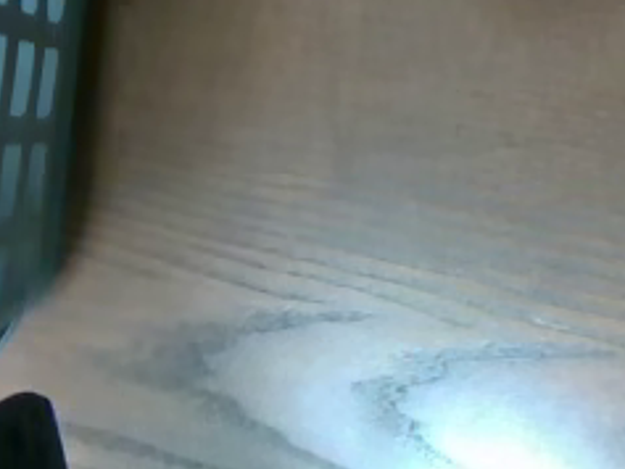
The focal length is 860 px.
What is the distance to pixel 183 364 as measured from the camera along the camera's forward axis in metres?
0.394

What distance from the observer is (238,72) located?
14.86 inches

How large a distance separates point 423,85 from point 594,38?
0.249 feet

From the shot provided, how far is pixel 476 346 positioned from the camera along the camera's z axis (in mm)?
366

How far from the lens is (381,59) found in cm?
36.4

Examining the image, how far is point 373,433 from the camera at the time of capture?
37.8cm

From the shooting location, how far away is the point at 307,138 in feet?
1.225

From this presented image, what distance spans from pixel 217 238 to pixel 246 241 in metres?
0.013

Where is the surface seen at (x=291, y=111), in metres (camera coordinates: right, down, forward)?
(-0.008, -0.053, 0.374)

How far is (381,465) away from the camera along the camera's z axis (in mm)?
379

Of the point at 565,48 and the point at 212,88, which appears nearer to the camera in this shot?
the point at 565,48

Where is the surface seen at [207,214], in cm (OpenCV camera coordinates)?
(-4.4, -0.9, 38.6)

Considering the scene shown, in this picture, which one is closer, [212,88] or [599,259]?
[599,259]

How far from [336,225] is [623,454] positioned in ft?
0.512

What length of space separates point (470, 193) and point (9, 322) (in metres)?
0.187

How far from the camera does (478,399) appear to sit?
367 millimetres

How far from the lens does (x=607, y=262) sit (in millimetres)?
350

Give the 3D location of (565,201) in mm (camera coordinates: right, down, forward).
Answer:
(107, -13, 352)

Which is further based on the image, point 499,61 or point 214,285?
point 214,285

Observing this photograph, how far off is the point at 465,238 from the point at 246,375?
0.366 feet

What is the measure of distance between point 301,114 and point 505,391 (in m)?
0.147
